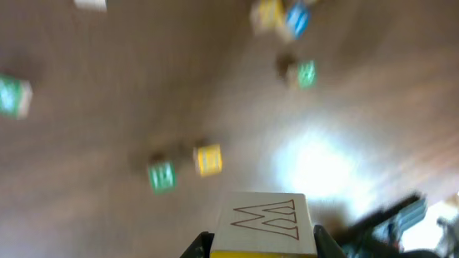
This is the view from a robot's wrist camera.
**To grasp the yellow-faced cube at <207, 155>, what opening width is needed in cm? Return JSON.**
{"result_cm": 3.5}

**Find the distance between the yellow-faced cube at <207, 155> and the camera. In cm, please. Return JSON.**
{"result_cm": 36.7}

